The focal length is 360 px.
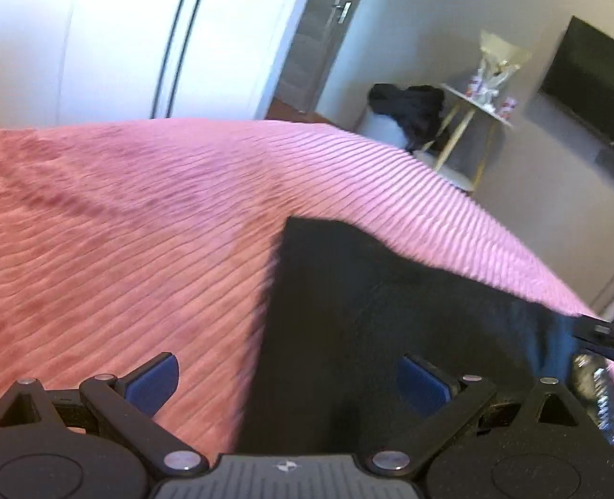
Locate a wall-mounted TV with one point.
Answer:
(606, 94)

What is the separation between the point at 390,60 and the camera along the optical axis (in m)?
2.215

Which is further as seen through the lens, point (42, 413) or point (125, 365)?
point (125, 365)

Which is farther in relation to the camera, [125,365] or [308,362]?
[308,362]

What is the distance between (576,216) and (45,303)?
6.856 ft

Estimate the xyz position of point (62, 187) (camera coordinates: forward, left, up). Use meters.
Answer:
(0.272, 0.223, 0.061)

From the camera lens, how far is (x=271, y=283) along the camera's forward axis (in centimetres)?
27.8

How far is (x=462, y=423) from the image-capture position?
2.79 inches

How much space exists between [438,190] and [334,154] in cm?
21.4

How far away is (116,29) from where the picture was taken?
911 mm

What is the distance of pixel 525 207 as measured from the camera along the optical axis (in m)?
1.711

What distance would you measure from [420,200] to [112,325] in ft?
1.617

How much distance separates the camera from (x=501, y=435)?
0.202 feet

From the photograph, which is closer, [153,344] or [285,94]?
[153,344]

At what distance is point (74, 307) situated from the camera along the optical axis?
191 mm

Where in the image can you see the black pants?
(378, 312)

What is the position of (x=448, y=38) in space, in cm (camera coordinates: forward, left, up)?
(187.6, -91.0, 135.6)

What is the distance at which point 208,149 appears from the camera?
0.433m

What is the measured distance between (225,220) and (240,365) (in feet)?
0.508

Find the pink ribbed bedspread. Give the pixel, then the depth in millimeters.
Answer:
[93, 236], 244 millimeters
